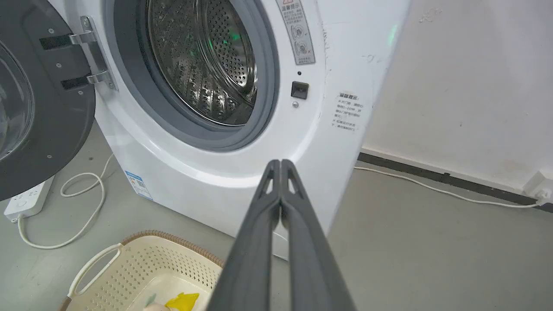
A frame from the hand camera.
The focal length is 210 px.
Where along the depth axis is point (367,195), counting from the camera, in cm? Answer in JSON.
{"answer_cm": 77.0}
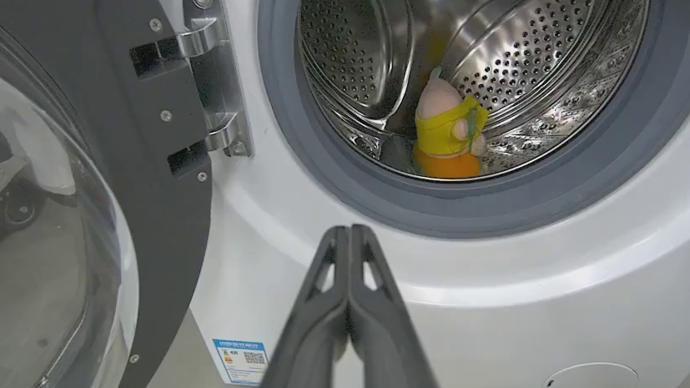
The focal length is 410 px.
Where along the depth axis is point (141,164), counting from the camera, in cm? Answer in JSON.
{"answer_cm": 28.0}
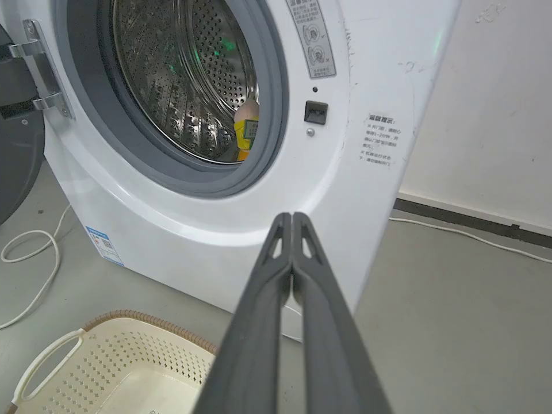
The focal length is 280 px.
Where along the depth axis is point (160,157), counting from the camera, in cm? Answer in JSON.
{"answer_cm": 48.5}
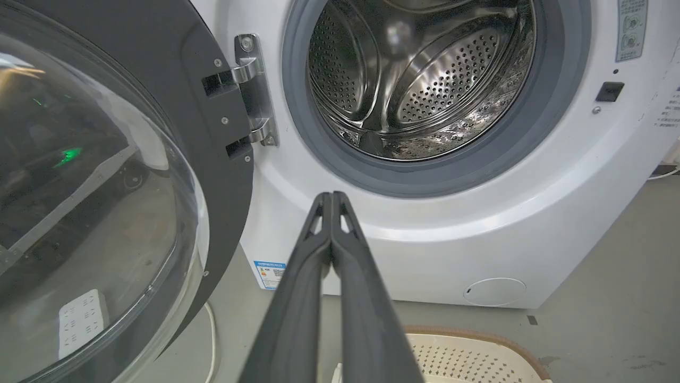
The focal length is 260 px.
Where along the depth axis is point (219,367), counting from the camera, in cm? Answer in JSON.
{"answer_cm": 51.5}
